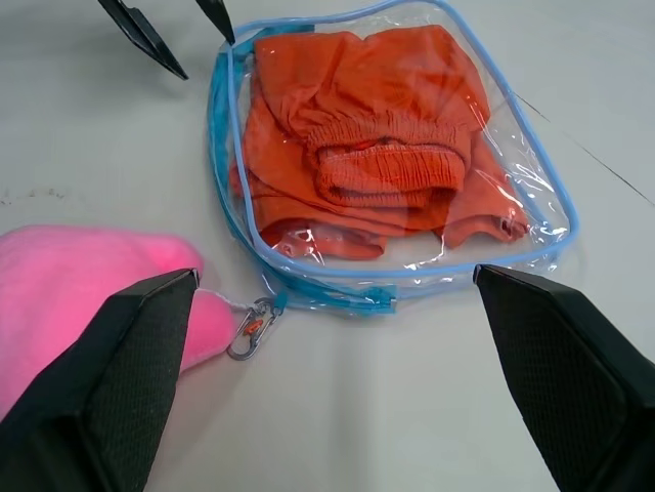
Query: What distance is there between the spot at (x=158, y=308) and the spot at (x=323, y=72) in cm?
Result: 24.4
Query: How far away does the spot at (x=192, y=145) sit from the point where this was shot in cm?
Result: 26.8
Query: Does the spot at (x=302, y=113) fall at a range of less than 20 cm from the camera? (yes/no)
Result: no
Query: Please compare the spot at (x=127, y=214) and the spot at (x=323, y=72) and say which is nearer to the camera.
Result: spot at (x=127, y=214)
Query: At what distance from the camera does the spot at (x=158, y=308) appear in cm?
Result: 7.9
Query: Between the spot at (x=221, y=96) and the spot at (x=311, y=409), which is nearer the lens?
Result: spot at (x=311, y=409)
